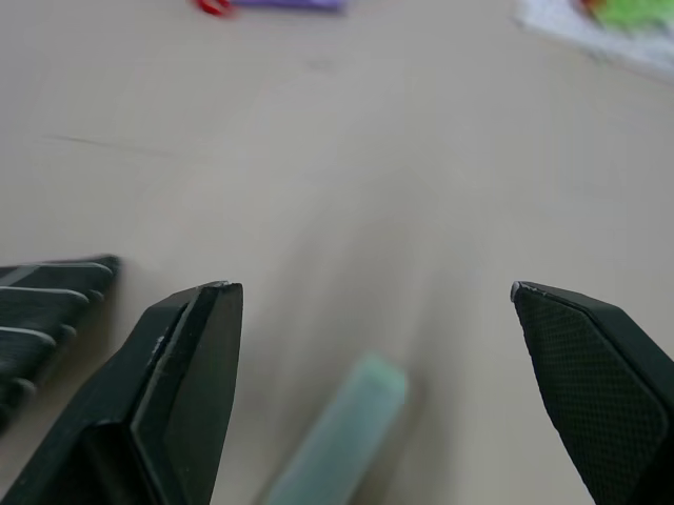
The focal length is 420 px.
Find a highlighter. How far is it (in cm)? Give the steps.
Pixel: (343, 443)
Edges: (313, 424), (370, 464)
Apparent size = sqrt((370 - 313)^2 + (464 - 424)^2) = 70 px
Real size: about 2.6 cm
Depth = focal length * real size / apparent size = 420 * 2.6 / 70 = 15.6 cm
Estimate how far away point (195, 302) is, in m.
0.075
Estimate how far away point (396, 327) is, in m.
0.197
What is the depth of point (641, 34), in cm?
39.2
